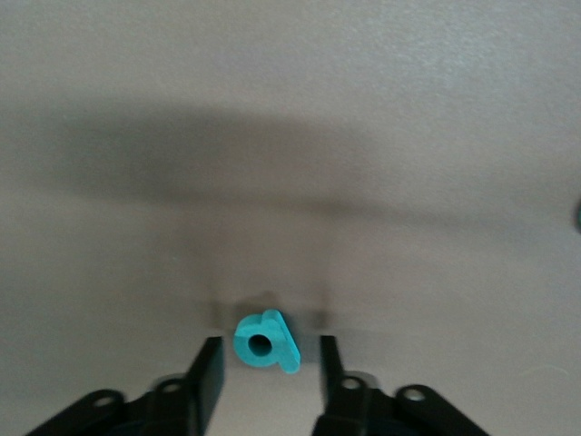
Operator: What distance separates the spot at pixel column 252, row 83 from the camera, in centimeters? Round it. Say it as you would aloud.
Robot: thirteen centimetres
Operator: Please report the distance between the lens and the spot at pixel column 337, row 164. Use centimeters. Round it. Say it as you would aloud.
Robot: fourteen centimetres
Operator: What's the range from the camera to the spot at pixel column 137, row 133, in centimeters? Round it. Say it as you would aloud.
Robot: thirteen centimetres
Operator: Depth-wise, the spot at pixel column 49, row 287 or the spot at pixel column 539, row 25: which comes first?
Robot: the spot at pixel column 539, row 25
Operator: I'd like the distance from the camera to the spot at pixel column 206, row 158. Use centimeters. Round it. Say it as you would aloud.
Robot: thirteen centimetres
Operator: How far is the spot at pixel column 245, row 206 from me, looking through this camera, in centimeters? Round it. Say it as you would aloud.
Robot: fourteen centimetres
